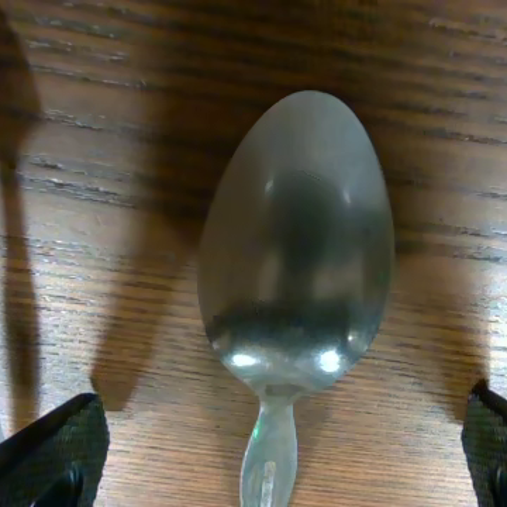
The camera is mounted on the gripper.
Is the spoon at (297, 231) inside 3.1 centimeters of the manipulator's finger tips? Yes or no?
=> no
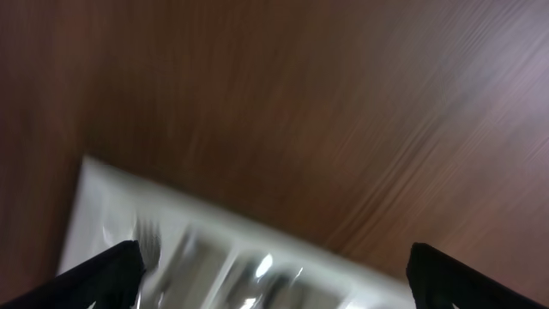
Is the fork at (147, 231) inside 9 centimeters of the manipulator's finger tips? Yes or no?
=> no
